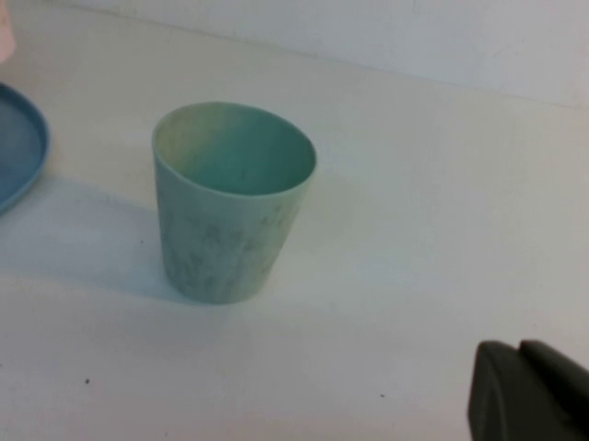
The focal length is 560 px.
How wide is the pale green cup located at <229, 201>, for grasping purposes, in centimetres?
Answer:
7.1
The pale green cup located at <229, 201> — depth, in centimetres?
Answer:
24.0
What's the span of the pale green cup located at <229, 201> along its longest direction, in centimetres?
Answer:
10.6
